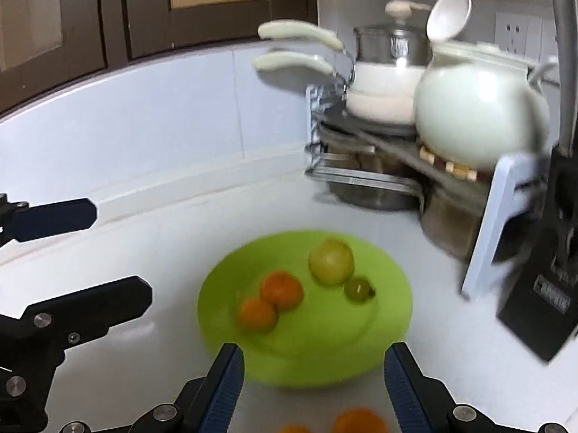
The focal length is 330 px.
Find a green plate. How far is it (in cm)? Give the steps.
Location: (331, 338)
Opposite edges: (197, 309), (411, 309)
Size in the image = 411 − 197 = 214 px
Physical size ≈ 21.6 cm
Distance from the camera = focal length × physical size ÷ size in the image = 330 × 21.6 ÷ 214 = 33.3 cm
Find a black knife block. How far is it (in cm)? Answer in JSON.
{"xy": [552, 297], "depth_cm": 24.7}
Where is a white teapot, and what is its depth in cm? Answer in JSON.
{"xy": [482, 105], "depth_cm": 24.7}
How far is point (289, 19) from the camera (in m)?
0.497
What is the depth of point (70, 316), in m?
0.090
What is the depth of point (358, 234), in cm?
45.0
